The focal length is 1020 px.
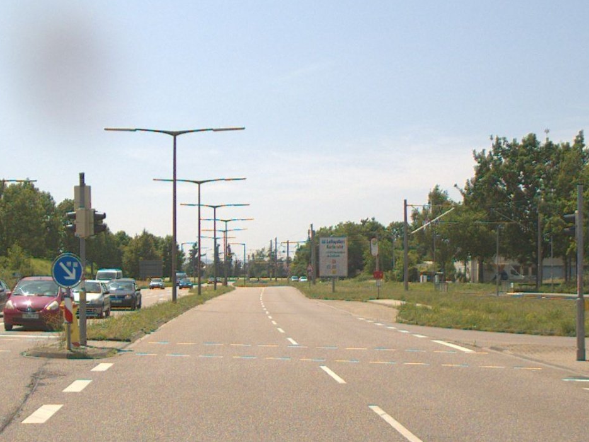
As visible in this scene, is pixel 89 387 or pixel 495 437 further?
pixel 89 387

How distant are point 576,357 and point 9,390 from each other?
12.4 m

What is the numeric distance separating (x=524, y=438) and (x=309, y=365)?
8467 mm

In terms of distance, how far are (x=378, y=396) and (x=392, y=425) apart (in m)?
2.47

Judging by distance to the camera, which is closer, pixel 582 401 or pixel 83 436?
pixel 83 436

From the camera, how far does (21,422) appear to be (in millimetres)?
10614

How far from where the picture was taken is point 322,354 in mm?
21440

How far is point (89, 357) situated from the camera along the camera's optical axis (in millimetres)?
19737

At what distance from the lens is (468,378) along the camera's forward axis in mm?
16499

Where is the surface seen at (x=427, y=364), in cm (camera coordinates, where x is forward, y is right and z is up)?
(1911, 248, -257)

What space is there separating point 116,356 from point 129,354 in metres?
0.83

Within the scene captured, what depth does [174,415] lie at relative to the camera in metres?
11.3

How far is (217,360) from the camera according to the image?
61.7ft

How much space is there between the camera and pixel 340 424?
10723 mm

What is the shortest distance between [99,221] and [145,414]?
12262mm

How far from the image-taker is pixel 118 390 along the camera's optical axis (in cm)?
1372

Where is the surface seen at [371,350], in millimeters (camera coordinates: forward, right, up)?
(22624, 1723, -2745)

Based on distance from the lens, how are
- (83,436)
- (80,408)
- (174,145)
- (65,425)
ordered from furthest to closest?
(174,145), (80,408), (65,425), (83,436)

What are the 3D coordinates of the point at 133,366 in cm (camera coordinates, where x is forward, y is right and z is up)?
(1727, -275, -238)

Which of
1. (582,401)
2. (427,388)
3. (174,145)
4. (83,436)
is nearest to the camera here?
(83,436)

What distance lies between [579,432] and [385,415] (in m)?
2.18

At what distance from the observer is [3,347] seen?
70.5 ft

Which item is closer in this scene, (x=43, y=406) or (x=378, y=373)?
(x=43, y=406)
